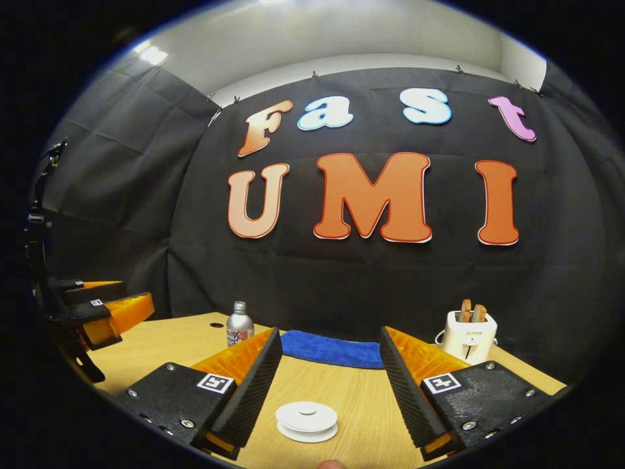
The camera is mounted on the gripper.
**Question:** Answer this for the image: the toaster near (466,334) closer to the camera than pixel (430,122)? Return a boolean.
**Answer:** True

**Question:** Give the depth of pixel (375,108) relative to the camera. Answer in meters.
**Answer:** 0.636 meters

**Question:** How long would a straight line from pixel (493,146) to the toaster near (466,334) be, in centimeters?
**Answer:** 64.5 centimeters

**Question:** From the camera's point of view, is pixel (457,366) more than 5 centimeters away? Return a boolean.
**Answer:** True

